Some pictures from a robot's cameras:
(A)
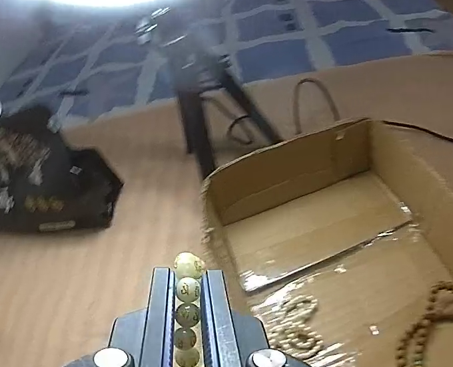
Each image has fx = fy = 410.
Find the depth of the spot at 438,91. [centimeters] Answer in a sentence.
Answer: The z-distance from the camera to the spot at 438,91 is 44.7 cm.
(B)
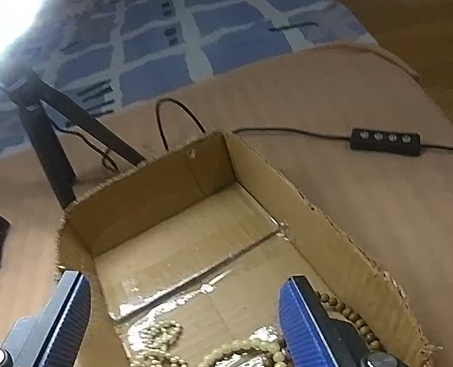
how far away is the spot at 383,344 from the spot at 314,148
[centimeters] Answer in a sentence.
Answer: The vector from the spot at 314,148 to the spot at 383,344 has a length of 21.5 cm.
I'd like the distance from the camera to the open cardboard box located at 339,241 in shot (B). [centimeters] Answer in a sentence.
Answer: The open cardboard box located at 339,241 in shot (B) appears at a camera distance of 25.0 cm.
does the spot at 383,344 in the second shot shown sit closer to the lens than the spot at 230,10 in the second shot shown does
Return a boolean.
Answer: True
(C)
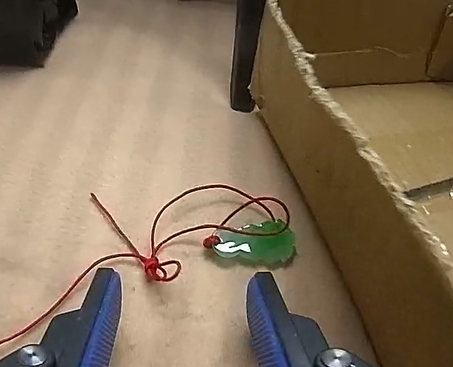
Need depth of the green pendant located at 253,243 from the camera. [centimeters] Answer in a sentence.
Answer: The picture puts the green pendant located at 253,243 at a depth of 15.5 cm.
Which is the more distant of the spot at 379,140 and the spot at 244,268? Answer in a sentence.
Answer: Of the spot at 379,140 and the spot at 244,268, the more distant from the viewpoint is the spot at 379,140.
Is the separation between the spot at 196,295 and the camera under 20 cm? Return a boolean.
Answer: True
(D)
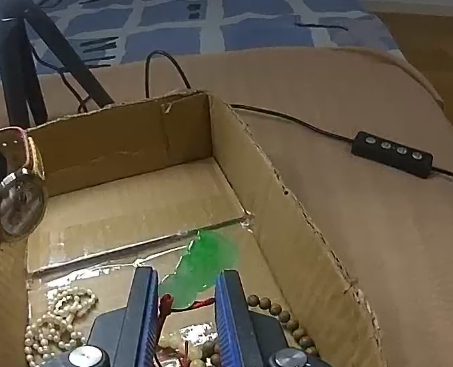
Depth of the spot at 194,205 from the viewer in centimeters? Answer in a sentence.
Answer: The z-distance from the camera to the spot at 194,205 is 29.0 cm.
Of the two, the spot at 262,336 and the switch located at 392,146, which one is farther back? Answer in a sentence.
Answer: Seen from the camera, of the spot at 262,336 and the switch located at 392,146 the further one is the switch located at 392,146.
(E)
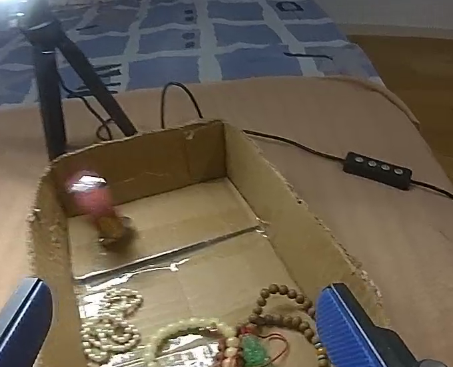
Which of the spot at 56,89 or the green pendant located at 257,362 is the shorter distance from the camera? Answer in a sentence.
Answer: Between the green pendant located at 257,362 and the spot at 56,89, the nearer to the camera turns out to be the green pendant located at 257,362.
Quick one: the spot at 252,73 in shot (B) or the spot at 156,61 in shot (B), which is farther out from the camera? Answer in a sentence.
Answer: Comparing how far the spot at 156,61 in shot (B) and the spot at 252,73 in shot (B) are from the camera, the farther is the spot at 156,61 in shot (B).
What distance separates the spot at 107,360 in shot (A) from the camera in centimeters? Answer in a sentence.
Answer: The distance between the camera and the spot at 107,360 in shot (A) comes out to 7.6 cm.
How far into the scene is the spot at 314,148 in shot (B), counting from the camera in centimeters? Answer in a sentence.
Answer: The estimated depth of the spot at 314,148 in shot (B) from the camera is 40.0 cm.
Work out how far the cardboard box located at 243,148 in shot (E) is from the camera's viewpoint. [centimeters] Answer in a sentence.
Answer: Relative to the camera, the cardboard box located at 243,148 in shot (E) sits at a depth of 33.8 cm.
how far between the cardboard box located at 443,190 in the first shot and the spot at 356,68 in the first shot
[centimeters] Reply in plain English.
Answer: Straight-line distance, the cardboard box located at 443,190 in the first shot to the spot at 356,68 in the first shot: 29.0 cm.
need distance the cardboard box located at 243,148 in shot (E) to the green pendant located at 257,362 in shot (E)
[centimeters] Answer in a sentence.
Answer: The green pendant located at 257,362 in shot (E) lies at a distance from the cardboard box located at 243,148 in shot (E) of about 17.4 cm.
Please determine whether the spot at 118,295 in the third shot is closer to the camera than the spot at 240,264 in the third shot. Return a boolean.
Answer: True
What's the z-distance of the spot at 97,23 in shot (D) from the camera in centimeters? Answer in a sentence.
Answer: In camera coordinates, the spot at 97,23 in shot (D) has a depth of 66.9 cm.
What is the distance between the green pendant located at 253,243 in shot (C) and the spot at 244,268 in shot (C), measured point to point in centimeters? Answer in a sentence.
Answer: The 3D distance between the green pendant located at 253,243 in shot (C) and the spot at 244,268 in shot (C) comes to 1.2 cm.
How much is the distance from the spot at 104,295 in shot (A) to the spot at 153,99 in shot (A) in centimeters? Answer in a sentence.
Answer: Between the spot at 104,295 in shot (A) and the spot at 153,99 in shot (A), the distance is 34.7 cm.
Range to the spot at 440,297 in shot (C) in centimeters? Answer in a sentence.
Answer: The estimated depth of the spot at 440,297 in shot (C) from the camera is 8.2 cm.
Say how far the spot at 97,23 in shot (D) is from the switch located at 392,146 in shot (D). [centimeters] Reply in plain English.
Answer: Straight-line distance, the spot at 97,23 in shot (D) to the switch located at 392,146 in shot (D): 56.8 cm.
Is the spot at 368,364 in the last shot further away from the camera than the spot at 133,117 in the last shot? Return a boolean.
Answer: False
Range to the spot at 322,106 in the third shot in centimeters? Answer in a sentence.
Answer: The distance from the camera to the spot at 322,106 in the third shot is 11.8 cm.
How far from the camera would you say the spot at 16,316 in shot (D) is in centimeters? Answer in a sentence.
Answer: By my estimate, the spot at 16,316 in shot (D) is 21.4 cm from the camera.
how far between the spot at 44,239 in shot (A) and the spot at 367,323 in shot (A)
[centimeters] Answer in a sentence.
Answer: As the crow flies, the spot at 44,239 in shot (A) to the spot at 367,323 in shot (A) is 34.6 cm.
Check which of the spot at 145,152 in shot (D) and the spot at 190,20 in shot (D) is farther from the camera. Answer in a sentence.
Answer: In terms of distance to the camera, between the spot at 145,152 in shot (D) and the spot at 190,20 in shot (D) the larger belongs to the spot at 190,20 in shot (D).
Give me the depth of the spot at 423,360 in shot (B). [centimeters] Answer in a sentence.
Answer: Relative to the camera, the spot at 423,360 in shot (B) sits at a depth of 17.9 cm.
